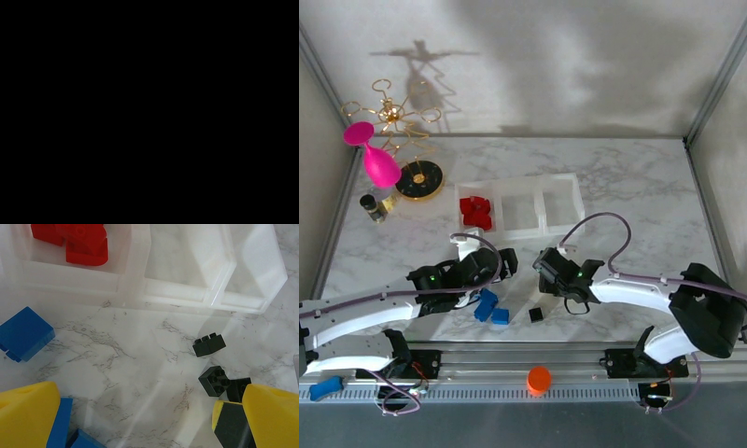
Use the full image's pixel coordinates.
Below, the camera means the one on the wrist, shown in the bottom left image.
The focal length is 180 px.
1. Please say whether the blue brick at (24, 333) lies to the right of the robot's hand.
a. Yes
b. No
b
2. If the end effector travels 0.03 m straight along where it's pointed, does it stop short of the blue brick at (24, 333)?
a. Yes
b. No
a
